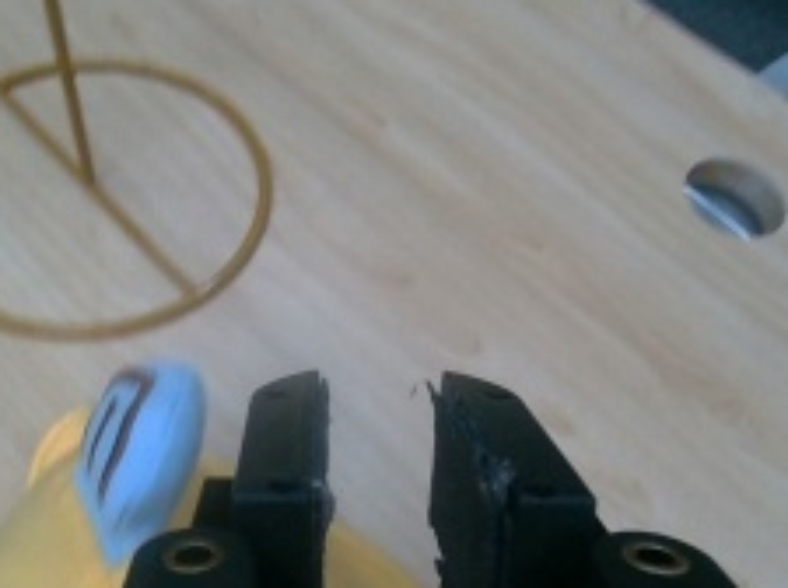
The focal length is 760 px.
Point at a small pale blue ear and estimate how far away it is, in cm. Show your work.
Position in the image: (141, 435)
Endpoints: (105, 551), (168, 362)
Apparent size = √((168 − 105)² + (551 − 362)²) = 199 px
Real size ≈ 3.9 cm
Depth = focal length × real size / apparent size = 760 × 3.9 / 199 = 14.9 cm
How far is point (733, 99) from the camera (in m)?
0.399
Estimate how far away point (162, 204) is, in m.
0.341
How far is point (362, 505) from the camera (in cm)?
28.6
